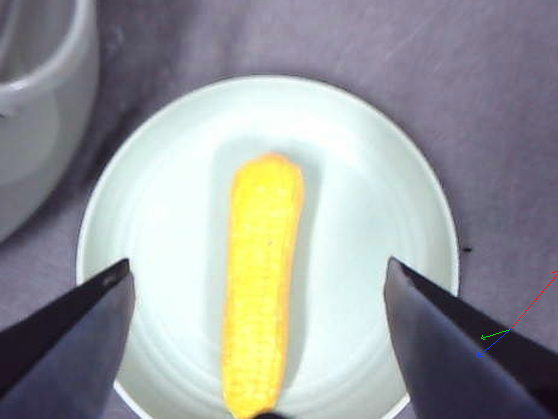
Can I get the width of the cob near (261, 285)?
approximately 3.3 cm

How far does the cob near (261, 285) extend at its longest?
approximately 13.0 cm

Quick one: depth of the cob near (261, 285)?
approximately 27.0 cm

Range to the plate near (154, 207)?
approximately 31.7 cm

